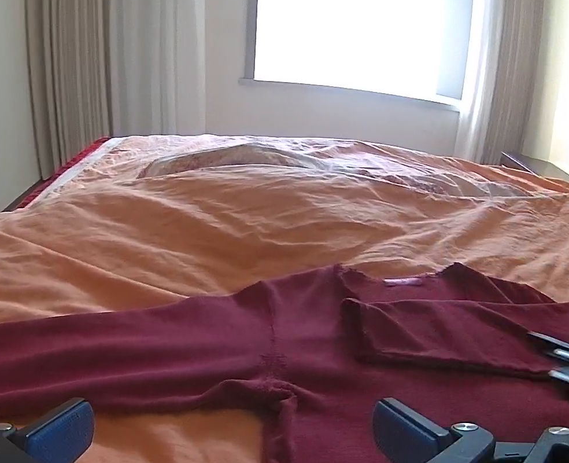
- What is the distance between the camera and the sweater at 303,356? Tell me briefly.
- 388 mm, roughly.
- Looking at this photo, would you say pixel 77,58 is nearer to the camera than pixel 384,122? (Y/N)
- Y.
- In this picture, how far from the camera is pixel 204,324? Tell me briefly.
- Depth: 409 mm.
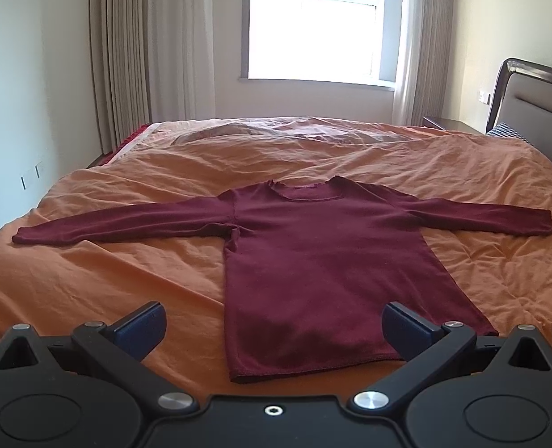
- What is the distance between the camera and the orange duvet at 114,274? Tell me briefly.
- 456 mm, roughly.
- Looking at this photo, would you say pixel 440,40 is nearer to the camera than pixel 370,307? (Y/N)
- N.
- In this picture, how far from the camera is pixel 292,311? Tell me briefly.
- Depth: 442 mm.
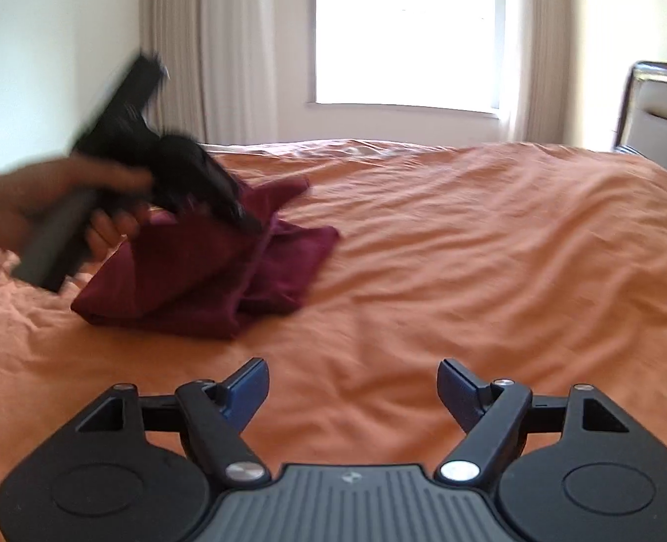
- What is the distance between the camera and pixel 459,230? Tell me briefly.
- 457 mm, roughly.
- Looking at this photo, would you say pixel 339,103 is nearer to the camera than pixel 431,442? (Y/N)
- N.
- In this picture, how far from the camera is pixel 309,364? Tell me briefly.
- Depth: 277 mm.
